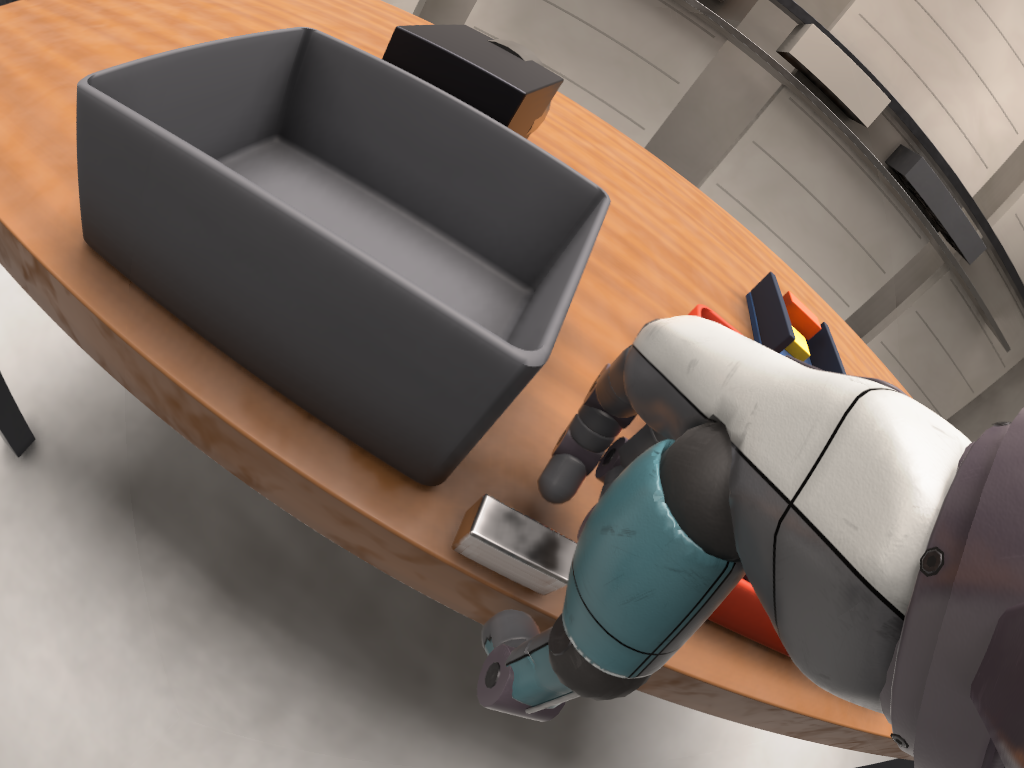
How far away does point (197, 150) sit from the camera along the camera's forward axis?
0.135m

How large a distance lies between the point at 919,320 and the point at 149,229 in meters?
3.080

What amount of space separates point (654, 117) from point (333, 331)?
2.275 meters

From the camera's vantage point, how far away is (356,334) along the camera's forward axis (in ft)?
0.538

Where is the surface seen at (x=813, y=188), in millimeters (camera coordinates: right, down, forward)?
(1426, -925, 1903)

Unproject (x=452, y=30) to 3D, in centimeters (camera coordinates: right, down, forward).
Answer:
(-4.9, -29.1, 33.1)

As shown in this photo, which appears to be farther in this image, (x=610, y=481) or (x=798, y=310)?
(x=798, y=310)

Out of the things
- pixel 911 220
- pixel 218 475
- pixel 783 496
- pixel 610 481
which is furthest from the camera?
pixel 911 220

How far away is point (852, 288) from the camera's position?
83.58 inches

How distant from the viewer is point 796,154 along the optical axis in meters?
1.837

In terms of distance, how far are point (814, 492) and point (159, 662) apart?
0.992 metres

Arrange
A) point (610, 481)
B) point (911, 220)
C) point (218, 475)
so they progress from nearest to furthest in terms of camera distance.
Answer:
point (610, 481), point (218, 475), point (911, 220)

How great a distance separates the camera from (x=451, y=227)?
0.323m

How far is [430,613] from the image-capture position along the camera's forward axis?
944 mm

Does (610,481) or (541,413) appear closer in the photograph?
(610,481)

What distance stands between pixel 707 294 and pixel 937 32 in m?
2.304

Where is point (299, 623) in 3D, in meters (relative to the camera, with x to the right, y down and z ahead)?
(-0.404, 0.456, 0.802)

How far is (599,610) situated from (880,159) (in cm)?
256.7

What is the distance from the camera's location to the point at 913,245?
1.848 m

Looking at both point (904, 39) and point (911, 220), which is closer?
point (904, 39)

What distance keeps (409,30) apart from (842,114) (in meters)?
2.277

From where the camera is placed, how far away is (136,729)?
52.0 centimetres

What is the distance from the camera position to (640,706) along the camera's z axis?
1.010 meters
